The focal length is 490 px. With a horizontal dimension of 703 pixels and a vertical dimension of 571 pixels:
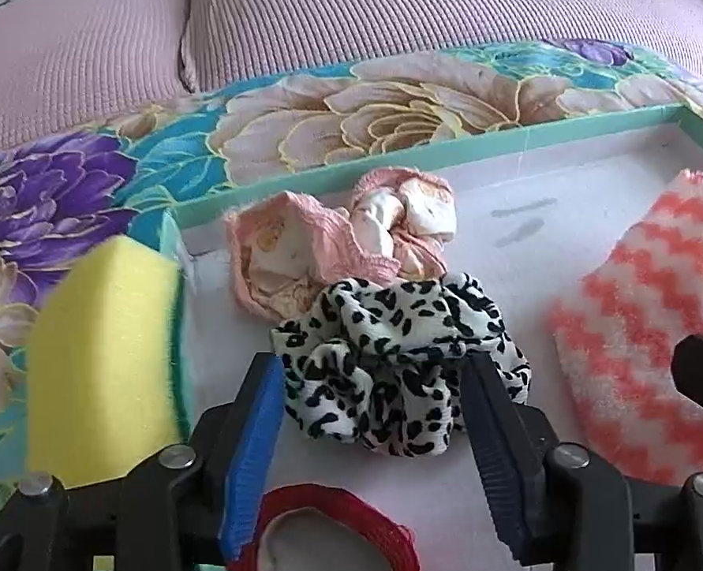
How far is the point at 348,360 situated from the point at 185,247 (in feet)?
0.33

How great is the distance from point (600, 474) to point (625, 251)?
0.11 metres

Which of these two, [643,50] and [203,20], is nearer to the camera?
[643,50]

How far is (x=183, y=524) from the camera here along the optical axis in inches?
2.72

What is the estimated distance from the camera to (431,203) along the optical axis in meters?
0.19

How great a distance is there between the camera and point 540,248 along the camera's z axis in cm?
19.9

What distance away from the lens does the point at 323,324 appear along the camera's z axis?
5.84 inches

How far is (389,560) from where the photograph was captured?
4.72 inches

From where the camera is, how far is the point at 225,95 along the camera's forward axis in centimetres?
28.8

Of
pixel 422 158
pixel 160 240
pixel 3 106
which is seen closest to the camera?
pixel 160 240

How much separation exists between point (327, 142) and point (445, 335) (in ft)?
0.52

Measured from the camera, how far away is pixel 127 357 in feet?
0.40

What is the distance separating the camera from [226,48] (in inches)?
14.64

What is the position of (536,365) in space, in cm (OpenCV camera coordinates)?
(6.7, 3.0, 16.8)

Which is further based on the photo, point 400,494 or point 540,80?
point 540,80

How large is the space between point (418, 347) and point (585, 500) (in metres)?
0.07

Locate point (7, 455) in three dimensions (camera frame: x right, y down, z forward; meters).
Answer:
(-0.138, 0.071, 0.150)
